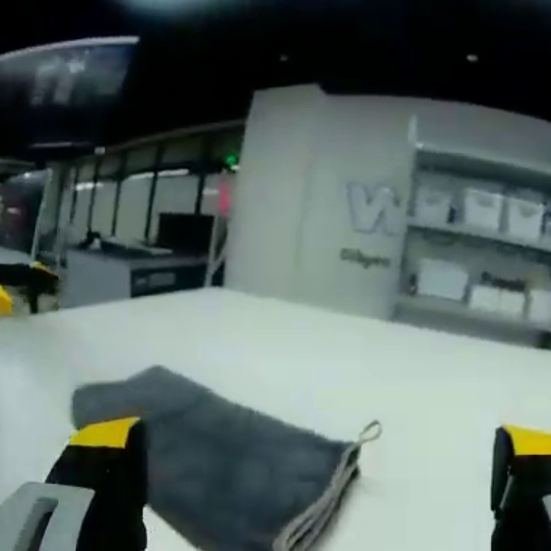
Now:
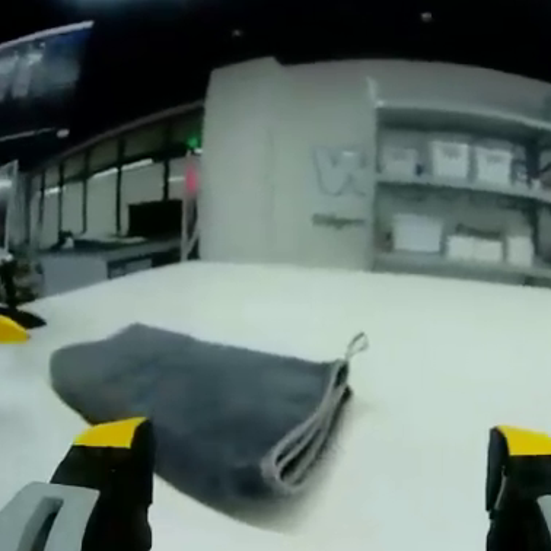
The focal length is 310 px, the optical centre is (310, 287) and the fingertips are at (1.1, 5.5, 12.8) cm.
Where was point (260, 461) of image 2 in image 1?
[272, 542]
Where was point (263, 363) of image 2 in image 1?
[278, 433]
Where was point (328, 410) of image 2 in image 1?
[336, 491]
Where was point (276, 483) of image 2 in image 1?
out of view
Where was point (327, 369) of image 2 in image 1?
[339, 449]
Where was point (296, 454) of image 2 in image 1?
[304, 532]
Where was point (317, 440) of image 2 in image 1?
[322, 518]
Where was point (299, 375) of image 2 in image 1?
[312, 450]
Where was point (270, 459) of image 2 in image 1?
[281, 540]
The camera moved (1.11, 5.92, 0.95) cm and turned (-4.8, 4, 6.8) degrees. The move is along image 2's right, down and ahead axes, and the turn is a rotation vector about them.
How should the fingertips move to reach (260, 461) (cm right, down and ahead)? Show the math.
In image 1: (272, 542)
Lens distortion: too large to triangulate
Depth by eye ≈ 17.2 cm
Right of the camera ≈ -3.2 cm
Down from the camera ≈ 11.0 cm
From the fingertips = (right, down, depth) - fingertips = (-3.2, 11.0, 17.2) - (1.1, 5.5, 12.8) = (-4.3, 5.5, 4.4) cm
If I closed now, would that point be between the fingertips? no
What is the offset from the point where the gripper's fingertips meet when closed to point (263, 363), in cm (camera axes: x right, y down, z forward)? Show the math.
In image 1: (278, 433)
Lens distortion: too large to triangulate
Depth by eye ≈ 31.9 cm
Right of the camera ≈ -5.0 cm
Down from the camera ≈ 8.1 cm
From the fingertips = (right, down, depth) - fingertips = (-5.0, 8.1, 31.9) - (1.1, 5.5, 12.8) = (-6.1, 2.6, 19.1) cm
If I closed now, would that point be between the fingertips? no
